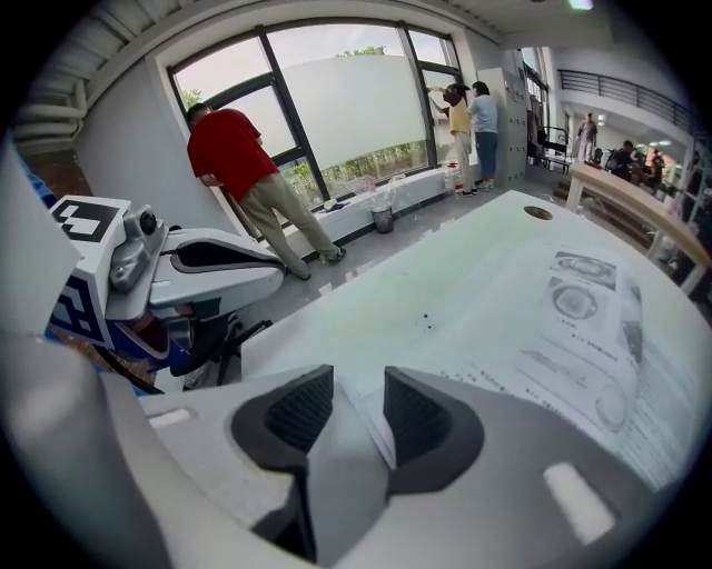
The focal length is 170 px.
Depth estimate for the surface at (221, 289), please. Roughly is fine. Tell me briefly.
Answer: The surface at (221, 289) lies at roughly 11 cm from the camera.
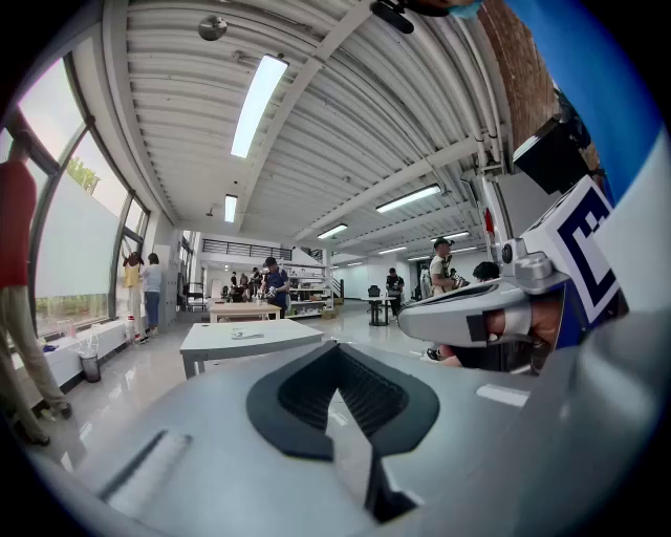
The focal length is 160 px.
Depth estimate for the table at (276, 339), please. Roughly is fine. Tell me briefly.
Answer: The table at (276, 339) lies at roughly 84 cm from the camera.
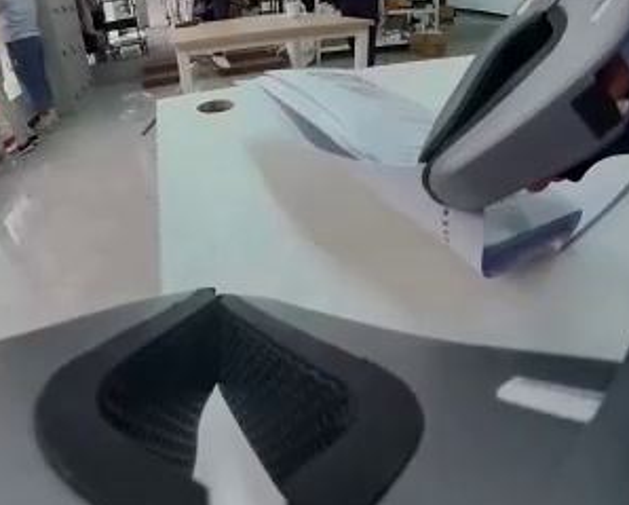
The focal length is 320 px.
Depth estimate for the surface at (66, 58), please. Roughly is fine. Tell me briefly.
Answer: The surface at (66, 58) lies at roughly 195 cm from the camera.
